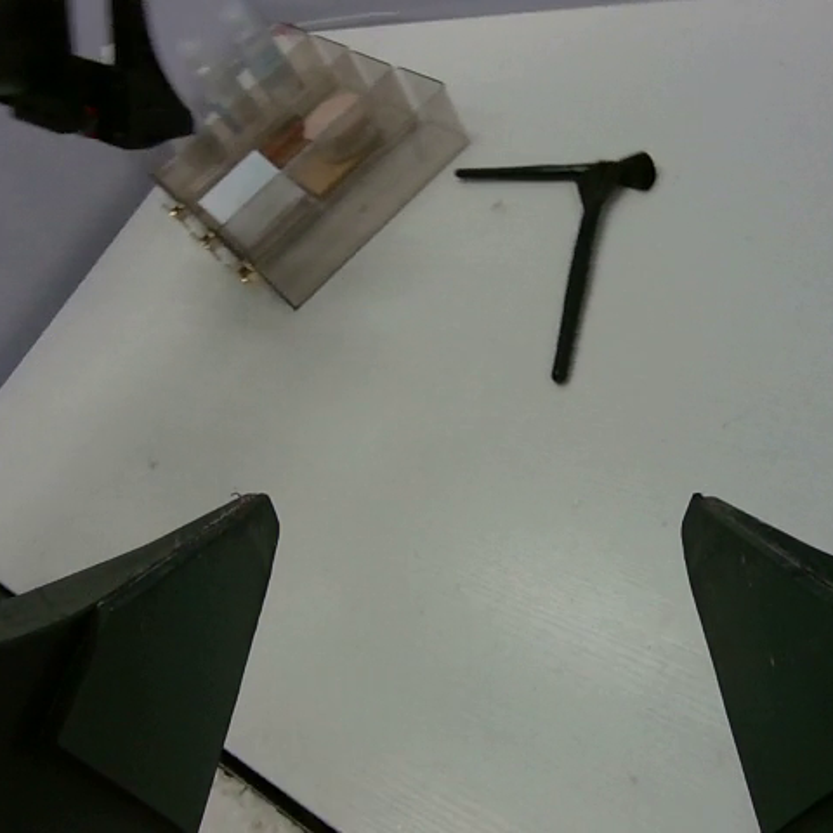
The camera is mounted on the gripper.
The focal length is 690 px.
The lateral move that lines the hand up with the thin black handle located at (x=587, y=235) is 7.9 cm to the right.
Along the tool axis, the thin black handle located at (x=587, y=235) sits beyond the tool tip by 33.9 cm.
